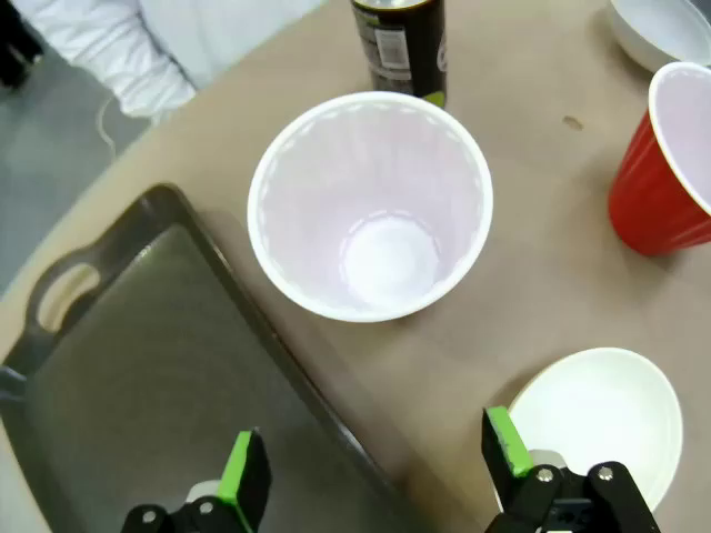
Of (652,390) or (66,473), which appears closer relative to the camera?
(652,390)

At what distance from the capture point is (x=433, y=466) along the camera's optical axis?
22.1 centimetres

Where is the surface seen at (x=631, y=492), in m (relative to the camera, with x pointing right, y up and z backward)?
(0.066, -0.053, -0.070)

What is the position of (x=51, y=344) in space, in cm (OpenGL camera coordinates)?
(-26.4, -6.3, -27.7)

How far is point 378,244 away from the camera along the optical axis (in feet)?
0.835

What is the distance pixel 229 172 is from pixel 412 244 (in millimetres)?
148

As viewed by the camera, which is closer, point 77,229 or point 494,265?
point 494,265

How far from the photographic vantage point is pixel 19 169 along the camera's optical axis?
128.7 cm

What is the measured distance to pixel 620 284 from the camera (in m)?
0.223

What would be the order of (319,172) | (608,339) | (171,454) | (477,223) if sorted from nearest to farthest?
(477,223)
(319,172)
(608,339)
(171,454)

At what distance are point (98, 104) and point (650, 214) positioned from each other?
1.702 metres

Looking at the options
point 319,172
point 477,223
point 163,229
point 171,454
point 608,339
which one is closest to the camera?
point 477,223

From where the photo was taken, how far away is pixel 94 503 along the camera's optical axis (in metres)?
0.247

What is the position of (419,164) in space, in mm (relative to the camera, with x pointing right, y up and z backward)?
(32, 53, -192)

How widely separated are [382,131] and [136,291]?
0.222 metres

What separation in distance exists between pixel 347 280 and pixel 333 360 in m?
0.050

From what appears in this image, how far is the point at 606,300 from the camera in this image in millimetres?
224

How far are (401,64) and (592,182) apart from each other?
15.2 cm

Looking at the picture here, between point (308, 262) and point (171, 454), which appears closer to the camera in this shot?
point (308, 262)

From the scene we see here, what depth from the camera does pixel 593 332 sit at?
0.725ft

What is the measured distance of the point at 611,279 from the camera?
22.5cm

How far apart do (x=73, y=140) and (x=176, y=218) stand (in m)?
1.432

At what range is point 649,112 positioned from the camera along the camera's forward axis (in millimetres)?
150
